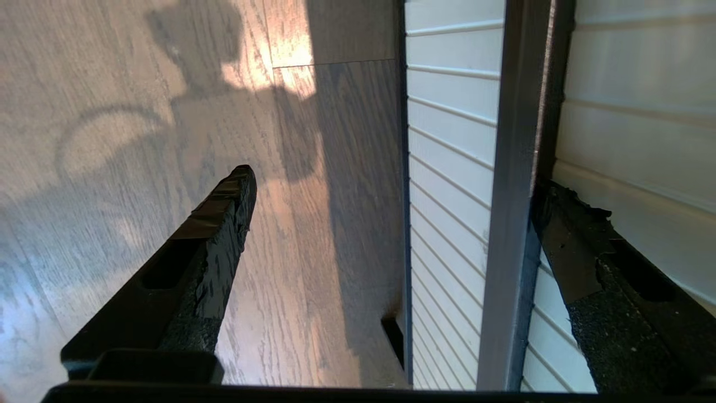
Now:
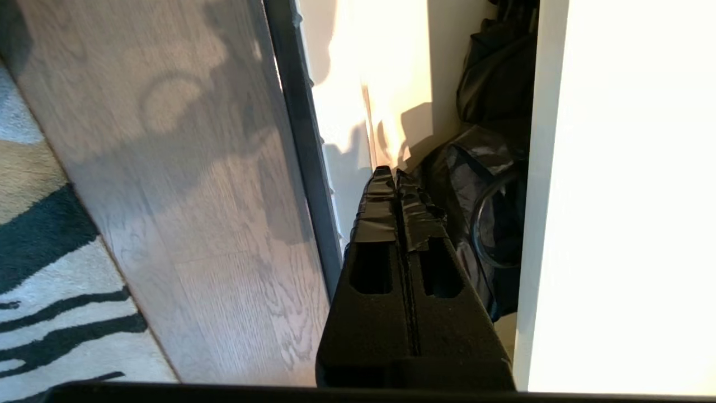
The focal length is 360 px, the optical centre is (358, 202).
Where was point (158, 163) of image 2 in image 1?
[61, 235]
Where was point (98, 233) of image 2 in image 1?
out of view
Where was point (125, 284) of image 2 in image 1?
out of view
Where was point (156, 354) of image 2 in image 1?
out of view
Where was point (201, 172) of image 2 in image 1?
[132, 246]
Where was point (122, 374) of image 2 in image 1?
out of view
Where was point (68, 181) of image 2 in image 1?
out of view
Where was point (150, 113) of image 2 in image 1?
[47, 161]
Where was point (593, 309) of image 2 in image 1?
out of view
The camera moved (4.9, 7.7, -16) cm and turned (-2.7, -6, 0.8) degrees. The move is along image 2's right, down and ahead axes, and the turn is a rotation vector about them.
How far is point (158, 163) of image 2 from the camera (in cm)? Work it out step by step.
Same point in image 1: (61, 235)
Lens distortion: small
Without the rotation = (61, 235) rotated by (2.7, 6, -0.8) degrees = (121, 220)
Shift in y = 220 - 163 = 57 px
Pixels from centre = 220 - 202 = 18 px
Depth = (focal length × move down - pixels from centre × move ahead) / shift = (360 × 7.7 - 18 × (-16)) / 57 = (2772 - (-288)) / 57 = 3060 / 57 = 53.7 cm
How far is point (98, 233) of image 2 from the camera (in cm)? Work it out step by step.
Same point in image 1: out of view, so can't triangulate
Depth by eye ≈ 55.8 cm
